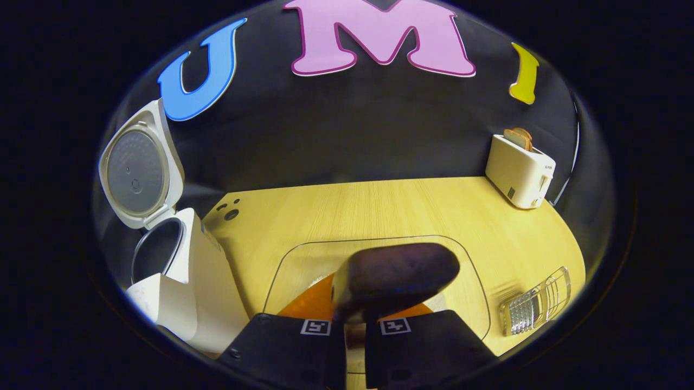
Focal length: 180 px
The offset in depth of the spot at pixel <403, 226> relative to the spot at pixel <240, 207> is -13.9 centimeters.
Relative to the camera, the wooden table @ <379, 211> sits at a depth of 38.9 centimeters.
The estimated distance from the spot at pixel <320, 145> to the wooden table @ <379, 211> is 22.3 centimeters.
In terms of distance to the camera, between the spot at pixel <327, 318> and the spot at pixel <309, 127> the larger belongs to the spot at pixel <309, 127>.
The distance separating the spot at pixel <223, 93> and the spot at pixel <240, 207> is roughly 38.8 centimeters.
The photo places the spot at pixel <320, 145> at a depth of 39.3 centimeters.
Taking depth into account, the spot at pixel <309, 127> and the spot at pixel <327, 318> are 38.1 centimeters apart.
